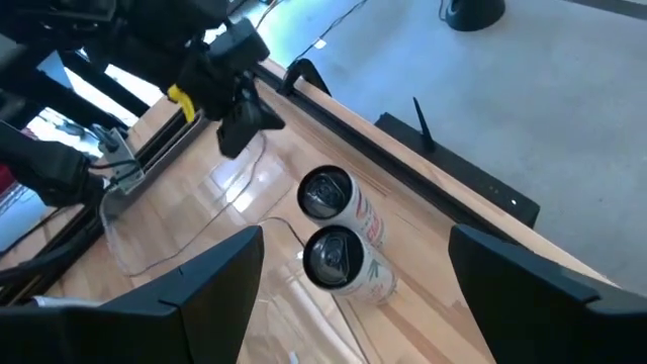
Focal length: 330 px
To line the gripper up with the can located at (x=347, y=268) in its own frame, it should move 0.4 cm to the right and 10.3 cm down.
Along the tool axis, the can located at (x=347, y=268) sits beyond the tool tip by 12.8 cm.
